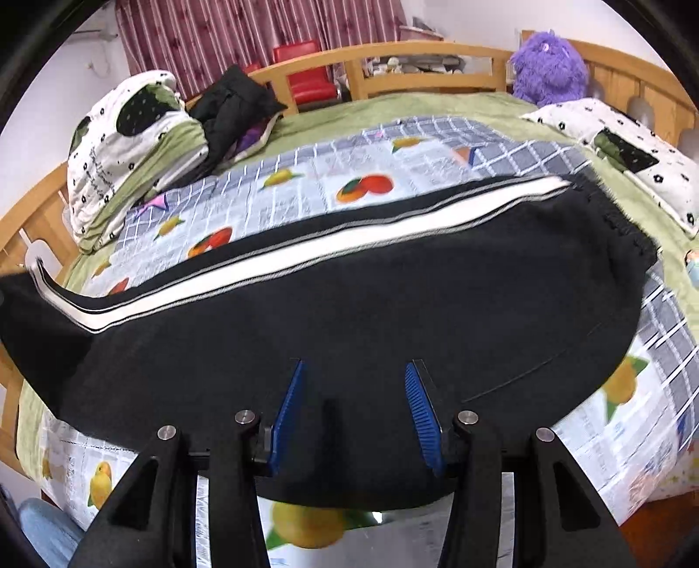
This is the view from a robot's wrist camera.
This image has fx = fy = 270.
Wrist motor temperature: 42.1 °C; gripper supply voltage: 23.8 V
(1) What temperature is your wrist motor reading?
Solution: My wrist motor is reading 42.1 °C.
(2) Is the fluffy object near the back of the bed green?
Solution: No, the fluffy object is purple.
(3) Depth reading at point (570, 380)?
Solution: 13.5 centimetres.
(4) What depth does the camera see the pants at pixel (350, 315) at?
Solution: 21.2 centimetres.
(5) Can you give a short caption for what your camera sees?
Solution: Black striped garment spread on a bed
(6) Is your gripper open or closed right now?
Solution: Open, fingers apart
